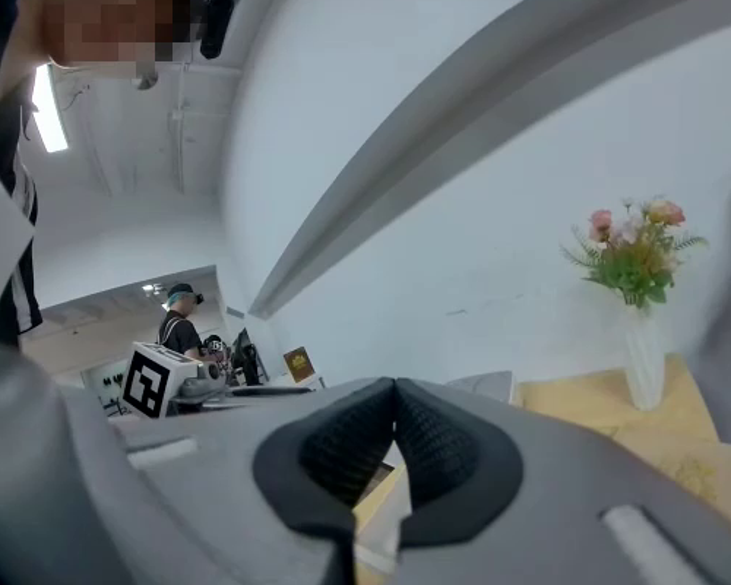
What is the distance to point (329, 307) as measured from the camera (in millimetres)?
1230

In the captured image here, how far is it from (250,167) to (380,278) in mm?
1227

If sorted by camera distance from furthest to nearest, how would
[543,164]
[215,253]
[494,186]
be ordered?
[215,253], [494,186], [543,164]

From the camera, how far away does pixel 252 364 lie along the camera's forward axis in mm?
2499

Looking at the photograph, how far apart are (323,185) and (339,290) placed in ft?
1.763

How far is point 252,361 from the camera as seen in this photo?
2516 millimetres

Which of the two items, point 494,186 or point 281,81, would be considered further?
point 281,81

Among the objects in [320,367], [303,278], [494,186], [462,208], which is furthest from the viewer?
[320,367]

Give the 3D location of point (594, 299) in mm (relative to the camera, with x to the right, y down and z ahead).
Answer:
(498, 28, 337)

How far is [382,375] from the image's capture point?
1.022 metres

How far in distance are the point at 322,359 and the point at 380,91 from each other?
150.7 cm

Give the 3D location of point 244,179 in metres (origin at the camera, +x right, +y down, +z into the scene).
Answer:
(-0.913, -0.810, 1.426)

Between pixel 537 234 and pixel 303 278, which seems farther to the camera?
pixel 303 278

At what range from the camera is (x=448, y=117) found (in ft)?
1.515

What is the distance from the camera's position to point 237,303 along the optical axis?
2.620 meters

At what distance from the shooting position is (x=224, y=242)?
265.6 centimetres

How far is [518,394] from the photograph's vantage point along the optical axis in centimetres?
44.4

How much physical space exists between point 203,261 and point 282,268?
1.876m

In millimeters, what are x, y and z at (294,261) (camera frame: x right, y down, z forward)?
(-438, -188, 1331)

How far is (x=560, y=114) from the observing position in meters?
0.272

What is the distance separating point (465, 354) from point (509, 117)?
2.216ft

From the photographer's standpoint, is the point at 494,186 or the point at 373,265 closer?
the point at 494,186

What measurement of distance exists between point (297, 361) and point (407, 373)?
112.0cm
